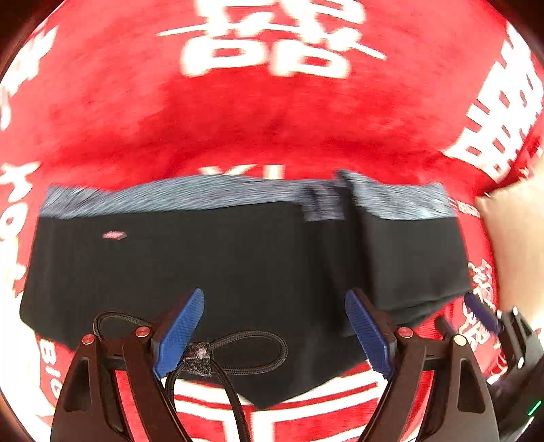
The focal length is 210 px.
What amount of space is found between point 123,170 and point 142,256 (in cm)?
13.6

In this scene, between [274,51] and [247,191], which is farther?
[247,191]

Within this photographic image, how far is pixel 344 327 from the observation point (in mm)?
173

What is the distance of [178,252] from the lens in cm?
19.8

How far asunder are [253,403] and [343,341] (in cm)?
10.8

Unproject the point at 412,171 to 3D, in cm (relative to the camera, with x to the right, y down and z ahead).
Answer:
(22.9, -9.7, 27.8)

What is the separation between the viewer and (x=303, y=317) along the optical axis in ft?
0.580

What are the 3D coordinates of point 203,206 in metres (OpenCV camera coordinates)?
(-0.074, -0.026, 0.214)

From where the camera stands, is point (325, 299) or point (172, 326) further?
point (325, 299)

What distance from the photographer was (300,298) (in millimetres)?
183

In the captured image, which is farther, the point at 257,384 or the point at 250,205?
the point at 250,205

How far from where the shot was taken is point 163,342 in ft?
0.217

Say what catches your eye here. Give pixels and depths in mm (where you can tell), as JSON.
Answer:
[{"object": "red blanket", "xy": [238, 129]}, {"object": "blue-grey waistband", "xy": [204, 196], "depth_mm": 218}, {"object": "black pants", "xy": [210, 268], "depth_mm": 195}]

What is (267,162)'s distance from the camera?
0.829 feet

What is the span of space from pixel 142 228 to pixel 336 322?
8.79 inches

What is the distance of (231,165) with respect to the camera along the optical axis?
0.250m

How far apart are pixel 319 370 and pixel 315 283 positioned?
0.286ft

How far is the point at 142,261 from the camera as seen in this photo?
0.191 meters
